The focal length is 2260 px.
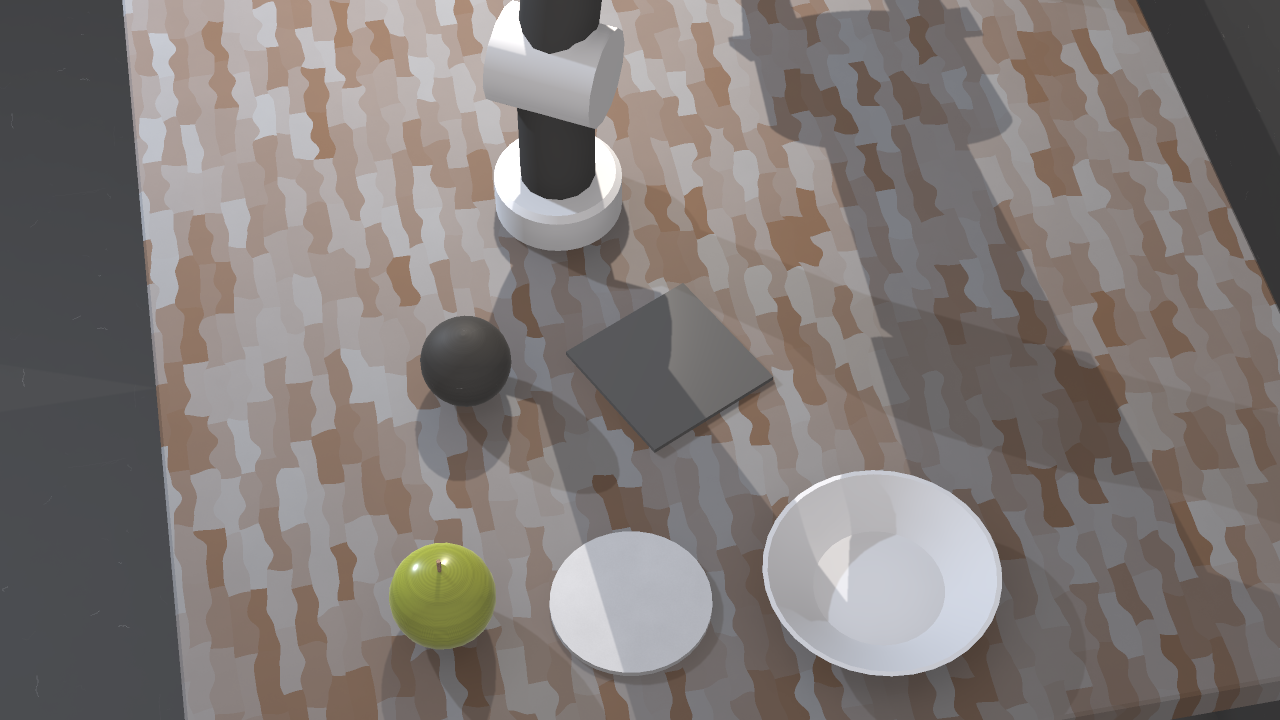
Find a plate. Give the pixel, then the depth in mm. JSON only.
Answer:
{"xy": [882, 573], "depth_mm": 1352}

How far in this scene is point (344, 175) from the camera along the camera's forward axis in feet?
5.054

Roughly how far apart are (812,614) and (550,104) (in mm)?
351

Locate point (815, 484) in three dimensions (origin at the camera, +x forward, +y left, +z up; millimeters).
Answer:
(1365, -106, -75)

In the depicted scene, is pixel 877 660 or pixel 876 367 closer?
pixel 877 660

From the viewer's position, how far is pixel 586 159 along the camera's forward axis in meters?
1.466

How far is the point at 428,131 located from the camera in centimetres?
156.5

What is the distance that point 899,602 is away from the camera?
1340 mm

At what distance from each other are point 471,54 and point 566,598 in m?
0.454

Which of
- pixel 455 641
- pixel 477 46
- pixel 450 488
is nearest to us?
pixel 455 641

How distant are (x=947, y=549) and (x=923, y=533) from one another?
1.8 cm

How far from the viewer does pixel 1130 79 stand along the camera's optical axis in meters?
1.599

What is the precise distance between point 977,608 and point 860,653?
0.244ft

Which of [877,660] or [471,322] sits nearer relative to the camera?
[877,660]

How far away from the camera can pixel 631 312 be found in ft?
4.831

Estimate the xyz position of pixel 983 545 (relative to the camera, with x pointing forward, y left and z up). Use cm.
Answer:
(134.3, -20.4, -11.0)

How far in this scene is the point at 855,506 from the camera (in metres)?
1.370

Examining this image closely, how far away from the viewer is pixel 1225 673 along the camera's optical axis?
131.8 cm

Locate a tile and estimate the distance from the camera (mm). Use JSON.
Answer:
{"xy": [669, 367], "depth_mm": 1442}
